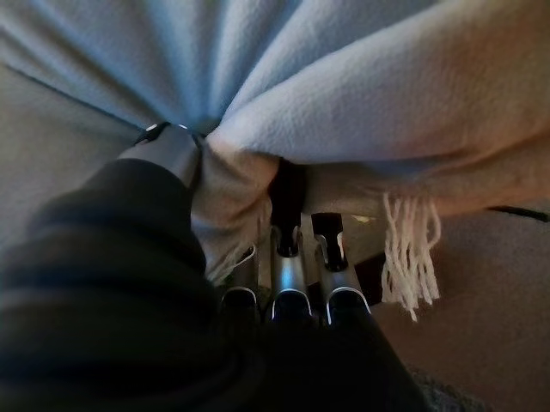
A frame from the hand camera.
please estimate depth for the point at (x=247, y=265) about 10.4 centimeters
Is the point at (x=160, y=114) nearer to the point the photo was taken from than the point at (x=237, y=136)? no
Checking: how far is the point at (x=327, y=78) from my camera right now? about 6.5 centimeters
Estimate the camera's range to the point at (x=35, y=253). about 3.9 centimeters
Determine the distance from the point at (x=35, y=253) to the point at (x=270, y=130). about 5.5 centimeters
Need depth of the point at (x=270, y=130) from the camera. about 7.2 centimeters
